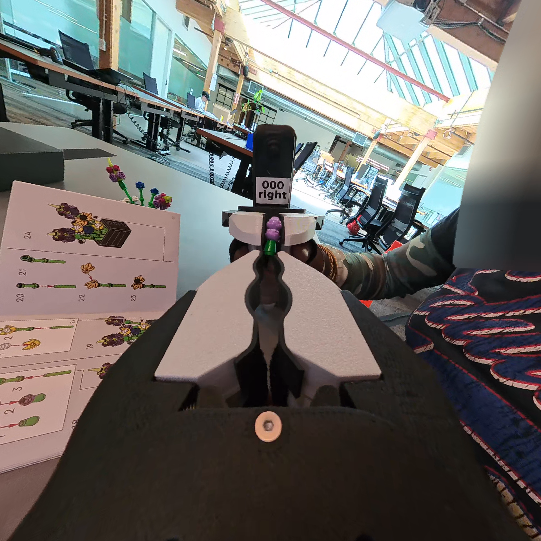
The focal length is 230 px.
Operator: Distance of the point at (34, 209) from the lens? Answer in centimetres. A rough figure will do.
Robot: approximately 17 cm
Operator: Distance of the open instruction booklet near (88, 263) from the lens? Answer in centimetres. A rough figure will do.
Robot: approximately 19 cm
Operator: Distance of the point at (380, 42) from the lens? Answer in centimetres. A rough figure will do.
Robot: approximately 464 cm
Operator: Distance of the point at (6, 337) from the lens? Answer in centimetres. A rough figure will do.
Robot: approximately 15 cm
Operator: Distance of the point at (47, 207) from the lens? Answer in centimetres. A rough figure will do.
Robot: approximately 18 cm
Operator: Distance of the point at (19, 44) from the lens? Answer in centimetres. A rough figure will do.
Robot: approximately 177 cm
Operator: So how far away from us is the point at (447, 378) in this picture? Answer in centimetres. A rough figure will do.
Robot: approximately 20 cm
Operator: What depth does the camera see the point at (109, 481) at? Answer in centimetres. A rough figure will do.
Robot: approximately 4 cm
